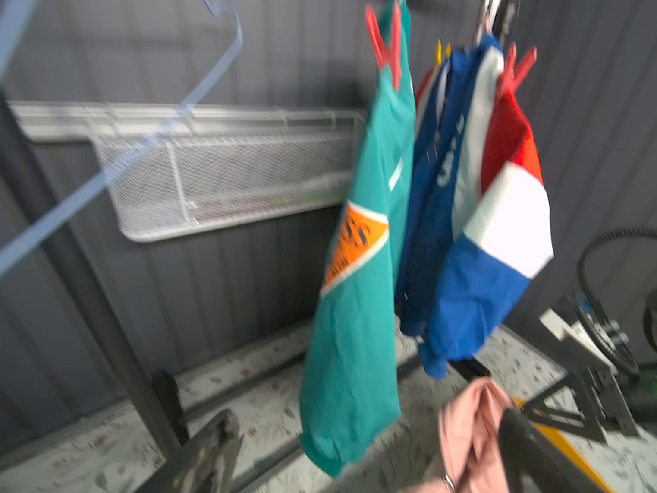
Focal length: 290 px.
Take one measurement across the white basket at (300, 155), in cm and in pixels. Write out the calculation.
Real size ≈ 15.4 cm
Opposite edges: (228, 120), (248, 221)
Size in pixels = √((248 − 228)² + (221 − 120)²) = 103 px
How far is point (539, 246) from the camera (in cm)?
33.9
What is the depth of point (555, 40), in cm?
60.2
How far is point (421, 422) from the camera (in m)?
0.57
